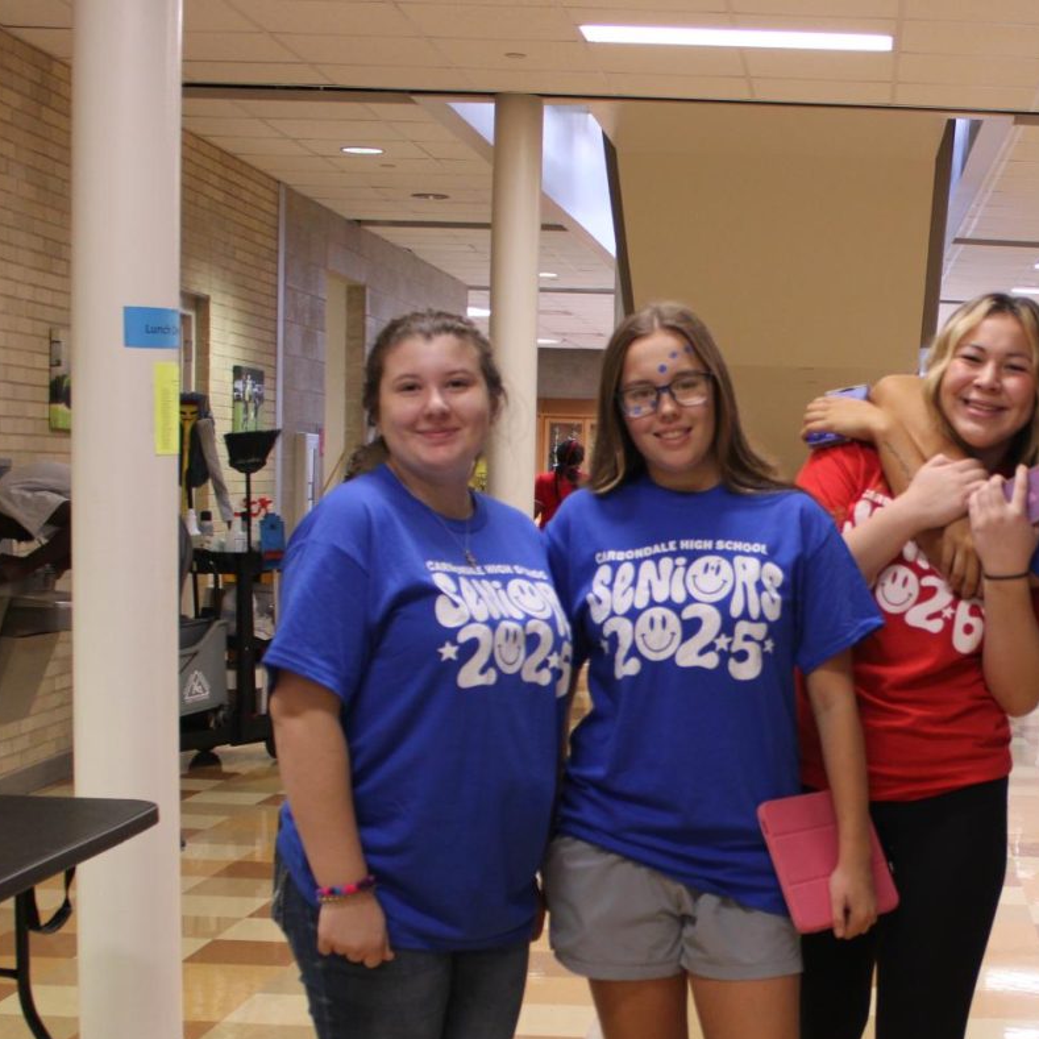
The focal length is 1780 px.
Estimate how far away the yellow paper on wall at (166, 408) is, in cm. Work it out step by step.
Edges: (166, 360), (166, 456)
Physical span ≈ 20.3 cm
Span in the image = 456 - 360 = 96 px
Depth = focal length × physical span / span in the image = 1780 × 20.3 / 96 = 376.4 cm
